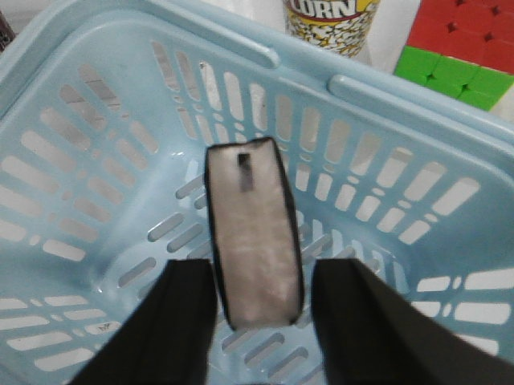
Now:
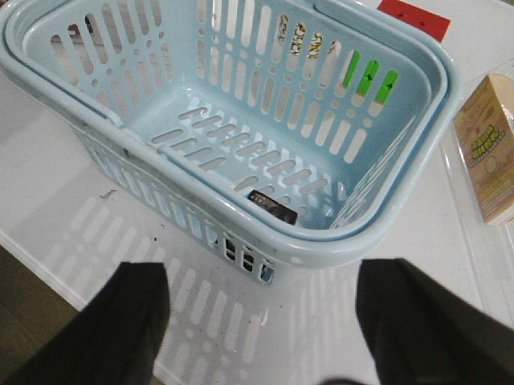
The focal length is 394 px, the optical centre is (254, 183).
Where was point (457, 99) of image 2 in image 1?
out of view
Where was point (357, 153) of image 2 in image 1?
[418, 239]
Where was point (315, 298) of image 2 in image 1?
out of view
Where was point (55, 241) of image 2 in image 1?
out of view
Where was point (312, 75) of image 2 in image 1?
[341, 161]
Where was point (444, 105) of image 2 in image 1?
out of view
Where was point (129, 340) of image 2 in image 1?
on the gripper
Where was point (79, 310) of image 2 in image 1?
out of view
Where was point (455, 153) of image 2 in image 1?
out of view
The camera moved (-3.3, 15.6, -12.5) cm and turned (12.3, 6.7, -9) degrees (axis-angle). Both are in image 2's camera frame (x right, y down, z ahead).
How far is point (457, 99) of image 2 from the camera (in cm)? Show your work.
Match in image 1: out of view, so can't triangulate
Depth by eye ~ 29.0 cm
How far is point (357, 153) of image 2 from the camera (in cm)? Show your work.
Match in image 1: (418, 239)
Lens distortion: small
Without the rotation = (418, 239) rotated by (-12.3, -6.7, 9) degrees = (357, 348)
Disparity in y = 348 - 153 = 195 px
Pixels from centre = 348 - 183 = 165 px
Depth = (focal length * move down - pixels from centre * move ahead) / disparity = (394 * 15.6 - 165 * (-12.5)) / 195 = (6146.4 - (-2062.5)) / 195 = 8208.9 / 195 = 42.1 cm
